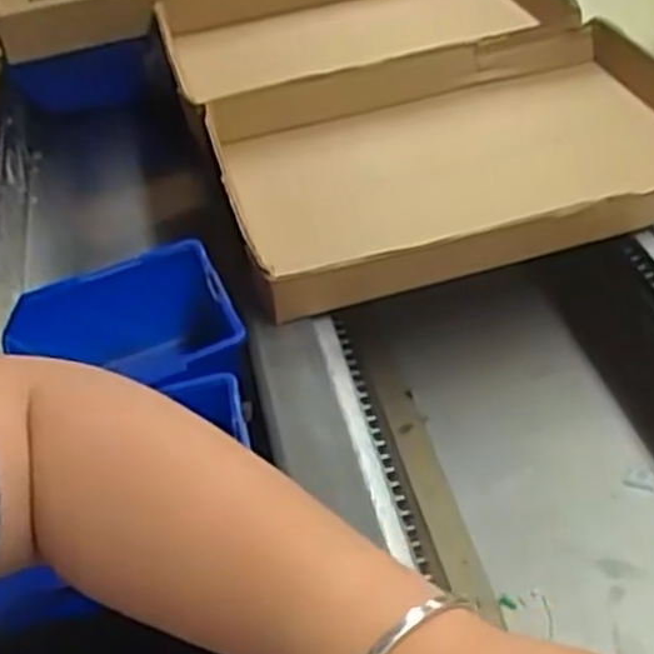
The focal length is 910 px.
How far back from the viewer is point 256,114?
2.265 feet

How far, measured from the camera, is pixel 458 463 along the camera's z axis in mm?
585

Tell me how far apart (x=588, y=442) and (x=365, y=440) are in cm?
20.0

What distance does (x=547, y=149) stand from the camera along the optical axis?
64.5 cm

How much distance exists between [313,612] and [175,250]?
350mm

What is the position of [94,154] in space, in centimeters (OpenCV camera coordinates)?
(-22.5, -16.7, 93.9)

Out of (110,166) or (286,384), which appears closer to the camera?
(286,384)

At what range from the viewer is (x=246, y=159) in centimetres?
69.7

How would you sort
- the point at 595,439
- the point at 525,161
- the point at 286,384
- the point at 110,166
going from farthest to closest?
the point at 110,166 → the point at 525,161 → the point at 595,439 → the point at 286,384

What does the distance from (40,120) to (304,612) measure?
746 millimetres

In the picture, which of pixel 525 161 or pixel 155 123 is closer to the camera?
pixel 525 161

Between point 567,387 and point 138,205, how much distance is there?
50.1 centimetres

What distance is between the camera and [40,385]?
0.35 m

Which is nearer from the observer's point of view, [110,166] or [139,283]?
[139,283]

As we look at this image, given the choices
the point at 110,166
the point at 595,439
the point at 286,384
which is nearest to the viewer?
the point at 286,384

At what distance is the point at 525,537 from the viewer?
51.9 centimetres

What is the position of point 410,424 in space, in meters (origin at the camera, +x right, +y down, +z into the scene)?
(0.058, 0.067, 0.614)

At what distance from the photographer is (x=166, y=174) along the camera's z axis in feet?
3.23

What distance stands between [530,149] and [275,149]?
18.9cm

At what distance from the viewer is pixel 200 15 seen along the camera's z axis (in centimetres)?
90.1

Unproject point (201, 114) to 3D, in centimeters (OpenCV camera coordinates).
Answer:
(-8.7, -15.0, 67.3)

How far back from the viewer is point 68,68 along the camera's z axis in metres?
0.90

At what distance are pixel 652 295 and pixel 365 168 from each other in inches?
9.95
